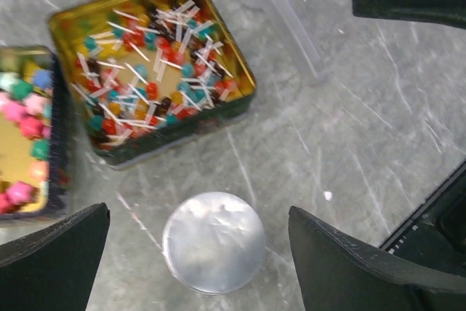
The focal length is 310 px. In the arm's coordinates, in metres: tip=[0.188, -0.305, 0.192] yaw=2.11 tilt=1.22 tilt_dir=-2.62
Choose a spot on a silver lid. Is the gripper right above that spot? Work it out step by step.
Silver lid: at (214, 229)
Where the gripper would land: (193, 243)
Error right in the picture ~ 0.016 m
Error up in the picture ~ 0.011 m
Picture right, in the arm's axes = (cos(yaw), sin(yaw)) = (cos(2.11), sin(2.11)) = (-0.513, 0.858)
Picture up, in the arm's axes = (-sin(yaw), cos(yaw)) = (-0.858, -0.513)
Move = error right * picture right + error up * picture up = 0.016 * (-0.513, 0.858) + 0.011 * (-0.858, -0.513) = (-0.018, 0.008) m
Target = tip + move = (0.188, -0.305) + (-0.018, 0.008) = (0.170, -0.297) m
Length of the move = sqrt((-0.018)**2 + 0.008**2) = 0.01970 m
Lined up (within 0.02 m)? 0.01970 < 0.02, so yes
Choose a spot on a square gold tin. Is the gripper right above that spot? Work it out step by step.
Square gold tin: at (81, 21)
Where the gripper would land: (193, 243)
Error right in the picture ~ -0.134 m
Error up in the picture ~ 0.242 m
Picture right, in the arm's axes = (cos(yaw), sin(yaw)) = (cos(2.11), sin(2.11)) = (-0.513, 0.858)
Picture up, in the arm's axes = (-sin(yaw), cos(yaw)) = (-0.858, -0.513)
Move = error right * picture right + error up * picture up = -0.134 * (-0.513, 0.858) + 0.242 * (-0.858, -0.513) = (-0.139, -0.239) m
Target = tip + move = (0.188, -0.305) + (-0.139, -0.239) = (0.049, -0.544) m
Length of the move = sqrt((-0.139)**2 + (-0.239)**2) = 0.276 m
Lined up (within 0.02 m)? 0.276 >= 0.02, so no
